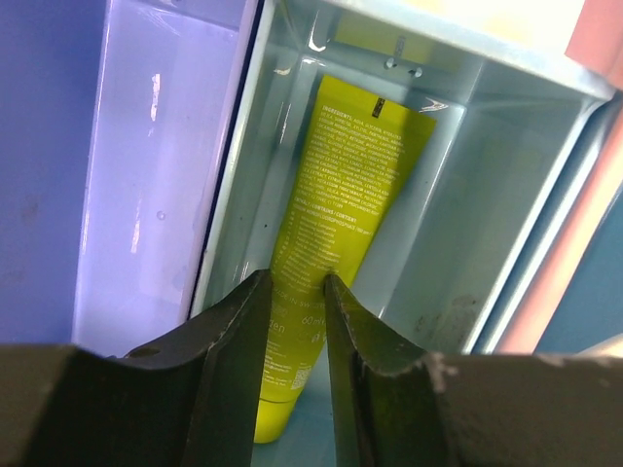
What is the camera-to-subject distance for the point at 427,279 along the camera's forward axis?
13.8 cm

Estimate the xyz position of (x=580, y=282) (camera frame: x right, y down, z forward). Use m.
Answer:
(0.114, 0.019, 0.159)

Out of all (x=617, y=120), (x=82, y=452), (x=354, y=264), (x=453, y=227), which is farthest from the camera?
(x=354, y=264)

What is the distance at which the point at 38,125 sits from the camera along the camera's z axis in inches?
4.88

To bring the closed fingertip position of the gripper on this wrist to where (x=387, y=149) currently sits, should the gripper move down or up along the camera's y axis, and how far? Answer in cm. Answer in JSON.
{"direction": "up", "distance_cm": 4.9}

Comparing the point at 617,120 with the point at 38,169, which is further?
the point at 38,169

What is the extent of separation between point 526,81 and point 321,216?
7.9 cm

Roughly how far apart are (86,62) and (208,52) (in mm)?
44

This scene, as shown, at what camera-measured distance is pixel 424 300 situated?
0.440 feet

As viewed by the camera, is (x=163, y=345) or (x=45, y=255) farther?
(x=45, y=255)

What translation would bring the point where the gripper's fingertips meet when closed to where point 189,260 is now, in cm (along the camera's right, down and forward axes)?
(-4.8, -0.7, 1.9)

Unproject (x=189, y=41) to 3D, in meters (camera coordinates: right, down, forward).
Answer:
(-0.044, -0.073, 0.140)

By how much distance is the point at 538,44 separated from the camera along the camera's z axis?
0.140m

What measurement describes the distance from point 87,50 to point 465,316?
0.154 metres

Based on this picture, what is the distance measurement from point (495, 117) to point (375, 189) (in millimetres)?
46

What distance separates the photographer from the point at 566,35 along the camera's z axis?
0.456 ft

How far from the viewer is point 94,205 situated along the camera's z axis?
16.2 centimetres

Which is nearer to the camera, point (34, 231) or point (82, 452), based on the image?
point (82, 452)

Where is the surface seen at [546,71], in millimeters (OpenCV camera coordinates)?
(47, -33, 74)

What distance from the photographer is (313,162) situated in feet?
0.466

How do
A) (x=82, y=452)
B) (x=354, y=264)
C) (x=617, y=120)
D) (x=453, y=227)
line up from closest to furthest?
1. (x=82, y=452)
2. (x=617, y=120)
3. (x=453, y=227)
4. (x=354, y=264)

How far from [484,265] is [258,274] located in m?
0.075

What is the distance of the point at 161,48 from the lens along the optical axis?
14.1cm

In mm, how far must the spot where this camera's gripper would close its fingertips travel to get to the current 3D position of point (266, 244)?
25

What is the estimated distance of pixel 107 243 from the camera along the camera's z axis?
0.167m

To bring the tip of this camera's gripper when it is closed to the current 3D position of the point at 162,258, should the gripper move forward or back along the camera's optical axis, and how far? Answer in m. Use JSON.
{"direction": "forward", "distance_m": 0.019}

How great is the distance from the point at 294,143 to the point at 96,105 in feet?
0.258
